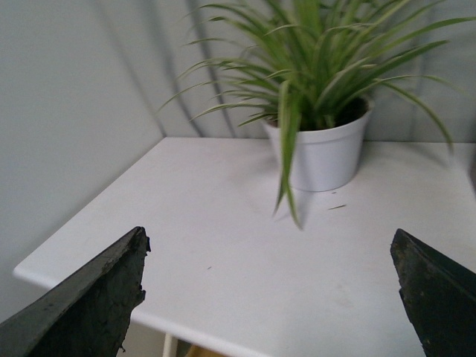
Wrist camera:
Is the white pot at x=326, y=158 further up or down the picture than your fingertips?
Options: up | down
up
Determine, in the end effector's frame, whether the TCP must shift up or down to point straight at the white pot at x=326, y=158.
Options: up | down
down
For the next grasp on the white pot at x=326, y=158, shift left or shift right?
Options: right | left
right
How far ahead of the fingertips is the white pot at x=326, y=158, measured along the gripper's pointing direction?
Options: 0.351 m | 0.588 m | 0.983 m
0.351 m
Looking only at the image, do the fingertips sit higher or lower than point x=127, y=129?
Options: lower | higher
lower
